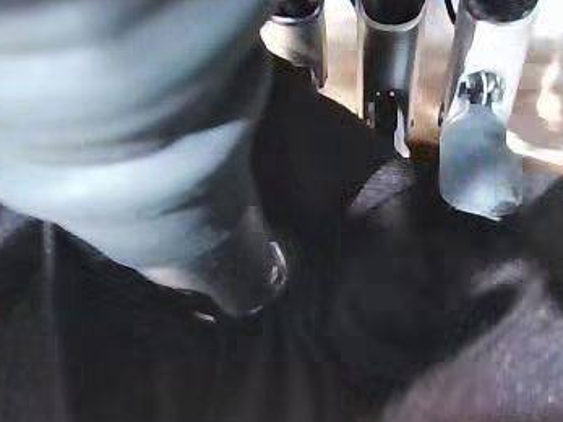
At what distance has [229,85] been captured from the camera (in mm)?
70

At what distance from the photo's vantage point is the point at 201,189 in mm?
78

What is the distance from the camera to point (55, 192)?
0.075 metres

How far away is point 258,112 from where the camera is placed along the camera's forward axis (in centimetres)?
7.9

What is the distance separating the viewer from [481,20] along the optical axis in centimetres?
11.3

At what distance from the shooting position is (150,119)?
6.6 centimetres

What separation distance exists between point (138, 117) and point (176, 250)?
1.09 inches

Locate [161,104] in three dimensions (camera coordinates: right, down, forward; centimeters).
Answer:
(-1.5, -1.3, 6.6)

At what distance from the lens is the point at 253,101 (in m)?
0.076

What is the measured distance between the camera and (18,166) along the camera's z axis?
0.241ft

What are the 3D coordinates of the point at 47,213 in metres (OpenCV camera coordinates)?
(-0.035, 0.001, 0.079)

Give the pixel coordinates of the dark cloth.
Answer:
[471, 411]
